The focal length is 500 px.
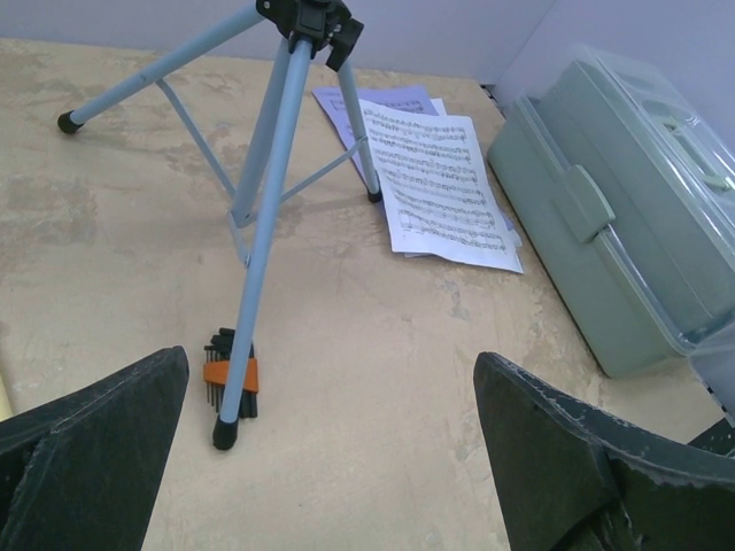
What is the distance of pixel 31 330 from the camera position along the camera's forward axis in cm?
38.8

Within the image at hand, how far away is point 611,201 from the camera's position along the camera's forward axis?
612 mm

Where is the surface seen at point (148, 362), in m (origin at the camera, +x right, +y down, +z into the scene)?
(-0.057, 0.022, 0.126)

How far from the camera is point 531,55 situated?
94.0cm

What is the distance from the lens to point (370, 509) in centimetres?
42.3

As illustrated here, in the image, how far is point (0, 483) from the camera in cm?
6.8

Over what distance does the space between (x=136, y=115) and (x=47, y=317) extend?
0.272 metres

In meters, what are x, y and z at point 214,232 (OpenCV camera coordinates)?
(-0.161, -0.045, 0.515)

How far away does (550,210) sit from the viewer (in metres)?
0.685

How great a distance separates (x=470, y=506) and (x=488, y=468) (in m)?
0.045

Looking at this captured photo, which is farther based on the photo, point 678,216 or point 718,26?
point 718,26

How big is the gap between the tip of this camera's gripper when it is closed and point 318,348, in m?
0.347

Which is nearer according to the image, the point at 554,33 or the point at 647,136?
the point at 647,136

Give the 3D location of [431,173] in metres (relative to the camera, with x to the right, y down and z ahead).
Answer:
(0.092, -0.148, 0.726)

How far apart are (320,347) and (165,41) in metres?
0.459

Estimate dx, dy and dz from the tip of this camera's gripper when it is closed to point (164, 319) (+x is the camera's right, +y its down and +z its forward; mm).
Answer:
(-172, 15, 292)

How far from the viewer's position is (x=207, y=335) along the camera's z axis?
0.448 meters

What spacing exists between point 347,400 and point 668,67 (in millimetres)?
694

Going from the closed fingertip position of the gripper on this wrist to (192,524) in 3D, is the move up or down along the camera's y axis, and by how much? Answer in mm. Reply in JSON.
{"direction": "down", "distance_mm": 160}

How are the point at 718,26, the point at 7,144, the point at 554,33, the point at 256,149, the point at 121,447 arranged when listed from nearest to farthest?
the point at 121,447, the point at 256,149, the point at 7,144, the point at 718,26, the point at 554,33

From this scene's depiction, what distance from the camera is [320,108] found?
71.0 cm

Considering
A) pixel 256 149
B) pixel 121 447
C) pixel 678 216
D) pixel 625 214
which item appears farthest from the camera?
pixel 625 214

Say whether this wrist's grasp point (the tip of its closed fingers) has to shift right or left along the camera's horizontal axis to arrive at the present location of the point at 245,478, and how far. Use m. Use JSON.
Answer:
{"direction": "left", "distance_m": 0.087}

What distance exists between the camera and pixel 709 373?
0.761 m

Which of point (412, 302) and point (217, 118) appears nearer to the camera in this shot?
point (412, 302)

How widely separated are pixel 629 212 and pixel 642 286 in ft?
0.292

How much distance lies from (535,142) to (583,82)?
3.71 inches
